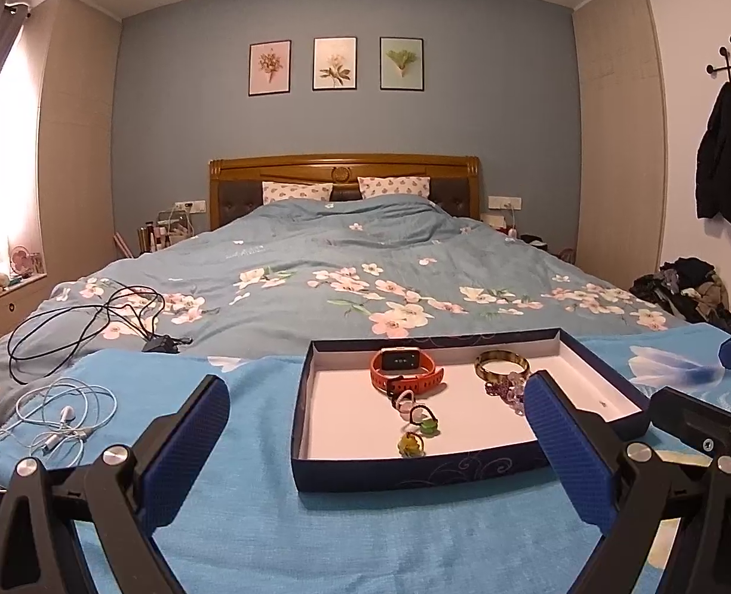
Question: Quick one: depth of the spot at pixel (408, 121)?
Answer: 221.0 cm

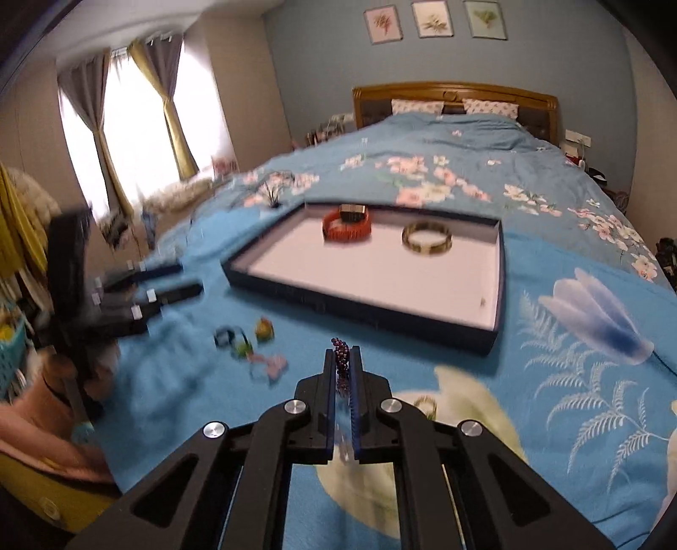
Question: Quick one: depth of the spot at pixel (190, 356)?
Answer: 22.5 cm

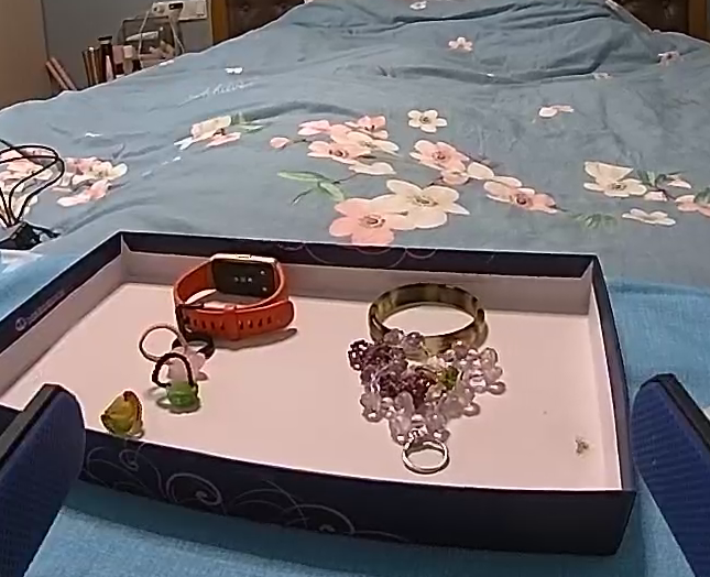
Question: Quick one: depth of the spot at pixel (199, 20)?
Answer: 247.8 cm

